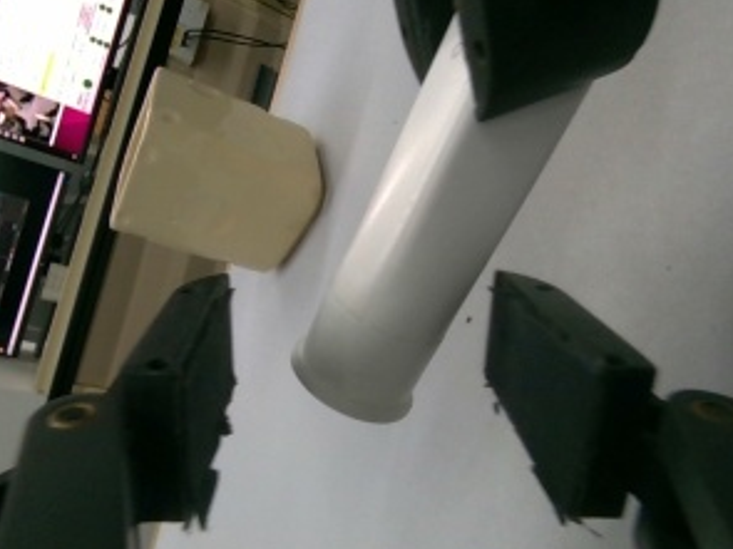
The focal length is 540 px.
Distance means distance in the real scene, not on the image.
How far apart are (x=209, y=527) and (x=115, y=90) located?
160.6 centimetres

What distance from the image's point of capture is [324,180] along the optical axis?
0.334 metres

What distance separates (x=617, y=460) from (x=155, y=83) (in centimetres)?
29.4

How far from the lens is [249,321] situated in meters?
0.383

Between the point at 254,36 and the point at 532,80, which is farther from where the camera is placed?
the point at 254,36

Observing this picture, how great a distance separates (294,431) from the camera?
0.279 metres

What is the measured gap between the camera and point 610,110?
6.49 inches

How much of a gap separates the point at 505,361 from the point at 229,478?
0.290m

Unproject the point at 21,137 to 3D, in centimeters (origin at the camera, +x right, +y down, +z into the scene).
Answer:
(-105.2, -41.8, 153.7)

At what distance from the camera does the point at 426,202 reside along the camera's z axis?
90mm

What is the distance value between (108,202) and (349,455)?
3.279ft

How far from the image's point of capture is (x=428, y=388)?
0.651 ft

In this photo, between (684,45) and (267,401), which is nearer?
(684,45)

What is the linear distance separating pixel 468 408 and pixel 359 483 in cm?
6.7

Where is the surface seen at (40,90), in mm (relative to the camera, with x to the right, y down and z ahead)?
(-988, -559, 1538)

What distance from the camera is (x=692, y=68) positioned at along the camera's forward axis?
0.147 metres

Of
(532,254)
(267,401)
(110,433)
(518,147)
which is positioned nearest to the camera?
(110,433)

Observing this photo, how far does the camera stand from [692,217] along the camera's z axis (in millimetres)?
136

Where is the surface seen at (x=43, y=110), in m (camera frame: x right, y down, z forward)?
(-0.986, -0.502, 1.548)

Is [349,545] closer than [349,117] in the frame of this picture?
Yes

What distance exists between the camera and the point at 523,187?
3.62 inches

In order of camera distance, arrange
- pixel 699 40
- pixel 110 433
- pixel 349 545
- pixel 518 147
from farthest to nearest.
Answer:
pixel 349 545 → pixel 699 40 → pixel 518 147 → pixel 110 433

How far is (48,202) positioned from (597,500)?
185.7 centimetres
